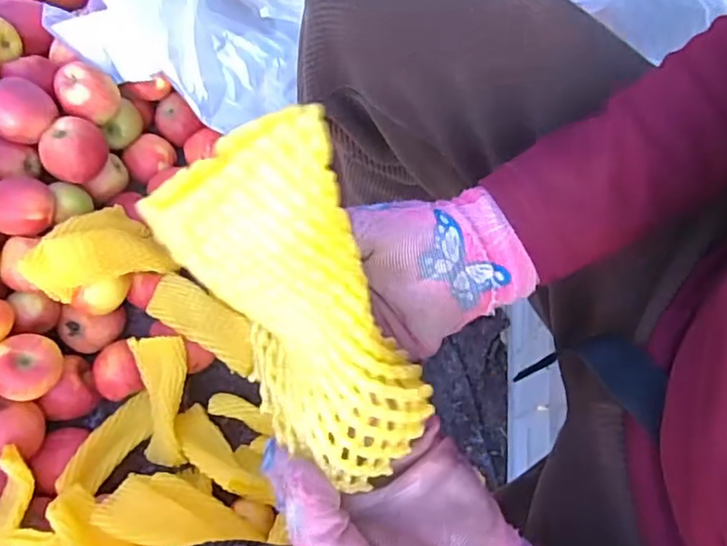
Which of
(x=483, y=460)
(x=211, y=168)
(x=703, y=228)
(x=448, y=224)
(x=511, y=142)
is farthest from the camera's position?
(x=483, y=460)

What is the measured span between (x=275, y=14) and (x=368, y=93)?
0.423m

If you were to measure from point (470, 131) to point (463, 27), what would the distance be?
6.1cm

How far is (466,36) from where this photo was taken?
36.1 centimetres

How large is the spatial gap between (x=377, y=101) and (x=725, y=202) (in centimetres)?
21.7

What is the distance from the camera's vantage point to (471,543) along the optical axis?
245mm

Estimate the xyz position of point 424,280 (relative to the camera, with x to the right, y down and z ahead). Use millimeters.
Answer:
(30, 4, 302)

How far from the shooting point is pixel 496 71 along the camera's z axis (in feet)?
1.191

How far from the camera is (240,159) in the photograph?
170mm

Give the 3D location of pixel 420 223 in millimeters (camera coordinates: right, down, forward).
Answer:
(28, -24, 298)

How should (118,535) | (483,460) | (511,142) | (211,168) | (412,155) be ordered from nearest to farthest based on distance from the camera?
(211,168)
(511,142)
(412,155)
(118,535)
(483,460)

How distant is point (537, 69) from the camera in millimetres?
361

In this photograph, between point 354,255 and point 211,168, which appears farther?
point 354,255

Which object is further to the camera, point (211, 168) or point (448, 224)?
point (448, 224)

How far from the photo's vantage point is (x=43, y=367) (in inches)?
25.62

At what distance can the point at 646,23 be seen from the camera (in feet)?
1.945

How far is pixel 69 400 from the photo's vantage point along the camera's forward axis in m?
0.699

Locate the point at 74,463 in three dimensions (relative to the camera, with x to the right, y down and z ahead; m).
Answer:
(-0.311, 0.205, 0.657)

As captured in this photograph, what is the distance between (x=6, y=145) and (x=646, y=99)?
68.8 centimetres

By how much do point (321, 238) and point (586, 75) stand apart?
0.249 m

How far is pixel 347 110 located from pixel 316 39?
51 millimetres

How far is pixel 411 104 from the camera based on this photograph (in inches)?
15.38

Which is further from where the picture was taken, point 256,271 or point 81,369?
point 81,369
